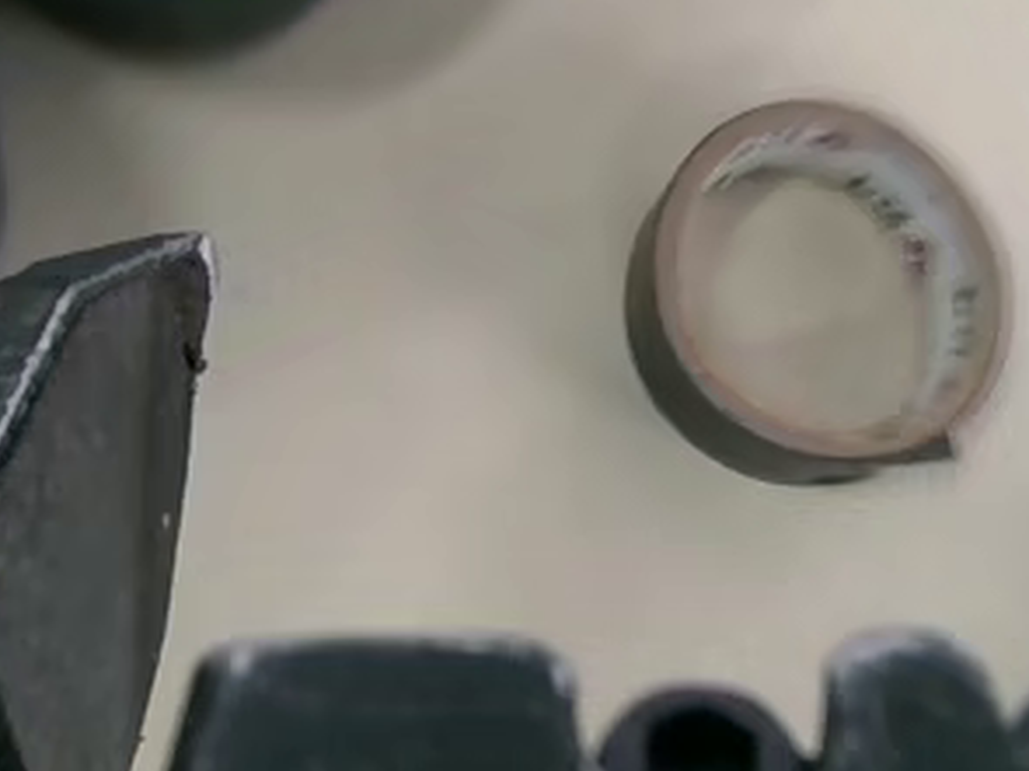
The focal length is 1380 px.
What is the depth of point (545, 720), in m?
0.051
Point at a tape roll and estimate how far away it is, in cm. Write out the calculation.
Position in the image: (831, 144)
Endpoints: (661, 197), (974, 406)
Span in pixels = √((974 − 661)² + (406 − 197)²) = 376 px
Physical span ≈ 5.0 cm
Depth = focal length × physical span ÷ span in pixels = 1380 × 5.0 ÷ 376 = 18.4 cm
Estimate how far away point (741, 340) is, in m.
0.180
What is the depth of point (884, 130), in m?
0.193
